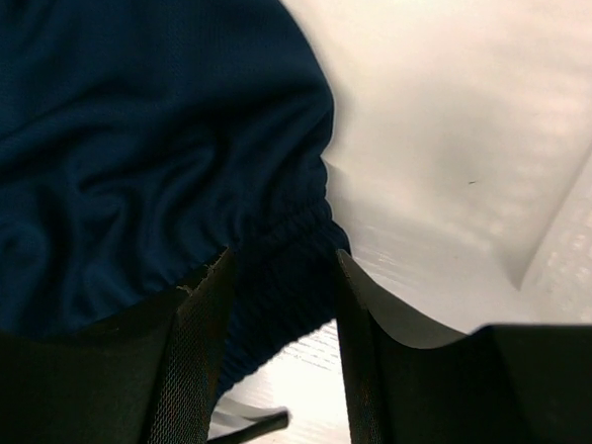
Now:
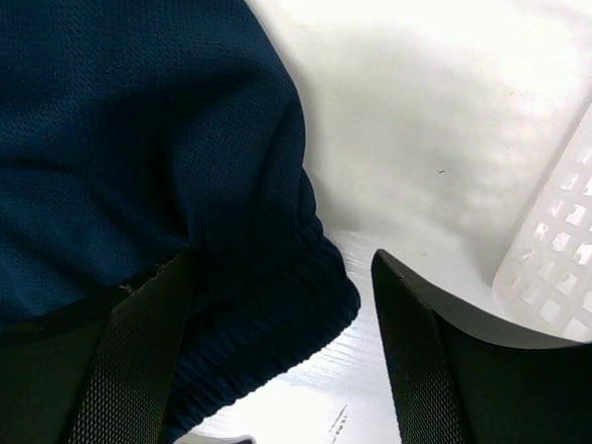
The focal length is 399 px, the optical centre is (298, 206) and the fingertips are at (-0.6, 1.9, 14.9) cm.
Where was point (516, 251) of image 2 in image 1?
[542, 255]
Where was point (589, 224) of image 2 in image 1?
out of view
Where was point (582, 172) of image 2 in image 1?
out of view
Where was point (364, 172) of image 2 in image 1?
[401, 181]
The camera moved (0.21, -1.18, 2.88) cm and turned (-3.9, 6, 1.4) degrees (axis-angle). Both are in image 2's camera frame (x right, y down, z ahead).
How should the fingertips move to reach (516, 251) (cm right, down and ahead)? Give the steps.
In image 1: (542, 255)
Lens distortion: small
Without the rotation = (542, 255) rotated by (3.9, -6, -1.4) degrees = (487, 221)
Parallax in y = 221 − 251 = -30 px
Pixels from centre = 221 − 206 = 15 px
Depth = (focal length × move down − pixels from centre × move ahead) / parallax = (399 × (-1.18) − 15 × 2.88) / (-30) = (-470.82 − 43.2) / (-30) = -514.02 / (-30) = 17.1 cm
Right of the camera ≈ 9.5 cm
Down from the camera ≈ 1.9 cm
From the fingertips = (right, down, depth) − fingertips = (9.5, 1.9, 17.1) − (-0.6, 1.9, 14.9) = (10.1, 0.0, 2.2) cm
Between the fingers? no
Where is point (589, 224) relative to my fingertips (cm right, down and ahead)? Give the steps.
In image 1: out of view, so can't triangulate
Estimated depth ≈ 13.2 cm
Right of the camera ≈ 9.8 cm
Down from the camera ≈ 0.6 cm
From the fingertips = (right, down, depth) − fingertips = (9.8, 0.6, 13.2) − (-0.6, 1.9, 14.9) = (10.4, -1.3, -1.7) cm
Between the fingers? no
